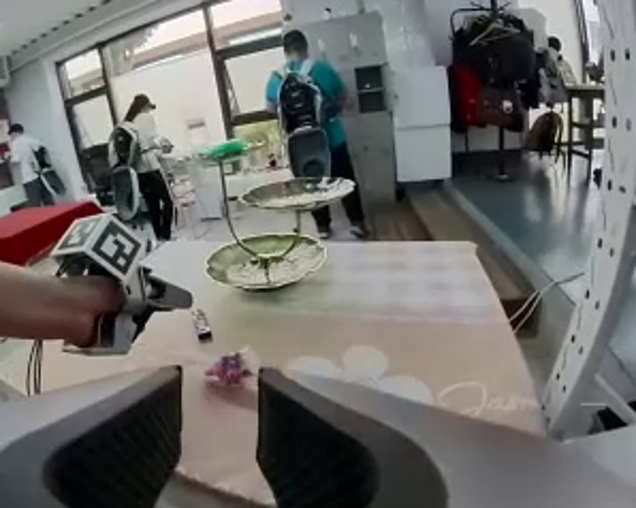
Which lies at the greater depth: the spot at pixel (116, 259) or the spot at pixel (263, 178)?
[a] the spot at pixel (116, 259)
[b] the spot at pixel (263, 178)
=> [b] the spot at pixel (263, 178)
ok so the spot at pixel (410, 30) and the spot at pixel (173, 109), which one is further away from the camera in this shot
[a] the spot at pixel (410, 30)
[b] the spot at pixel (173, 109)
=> [b] the spot at pixel (173, 109)
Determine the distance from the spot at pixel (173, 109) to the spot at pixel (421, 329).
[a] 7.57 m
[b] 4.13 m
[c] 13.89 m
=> [b] 4.13 m
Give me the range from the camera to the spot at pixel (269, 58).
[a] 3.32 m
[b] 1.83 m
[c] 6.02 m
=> [a] 3.32 m
